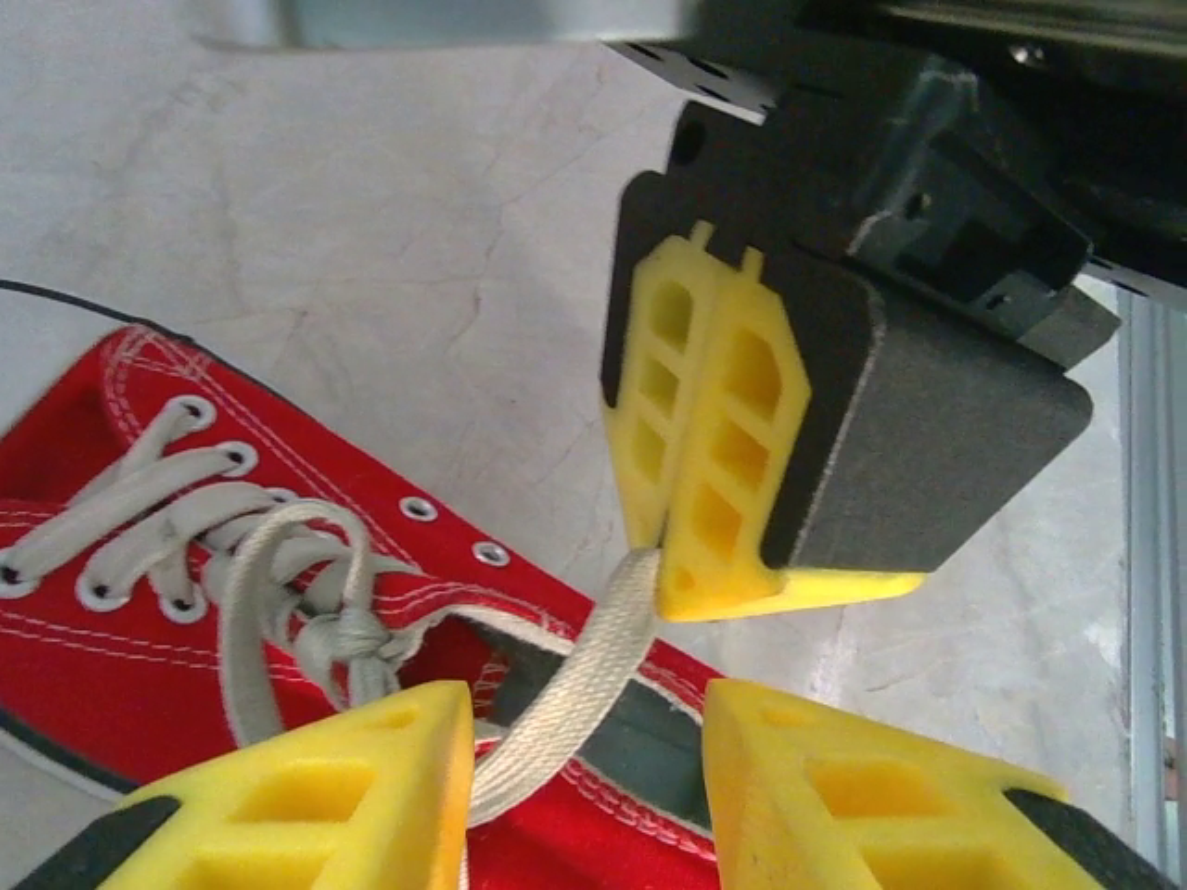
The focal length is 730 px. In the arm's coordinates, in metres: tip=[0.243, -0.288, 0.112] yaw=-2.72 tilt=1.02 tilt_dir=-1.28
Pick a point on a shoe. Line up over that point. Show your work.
Shoe: pixel (219, 575)
Going straight down, the gripper lands at: (575, 735)
Offset right in the picture ~ -0.060 m
Offset up in the picture ~ 0.031 m
Picture right, in the arm's axes = (cos(yaw), sin(yaw)) = (cos(-2.72), sin(-2.72)) = (-0.912, -0.409)
Picture up, in the arm's axes = (-sin(yaw), cos(yaw)) = (0.409, -0.912)
Move = offset right * picture right + offset up * picture up = -0.060 * (-0.912, -0.409) + 0.031 * (0.409, -0.912) = (0.067, -0.004) m
Target = tip + move = (0.243, -0.288) + (0.067, -0.004) = (0.310, -0.292) m
Length of the move = sqrt(0.067**2 + (-0.004)**2) = 0.067 m
Lined up already (within 0.02 m)? 0.067 >= 0.02, so no
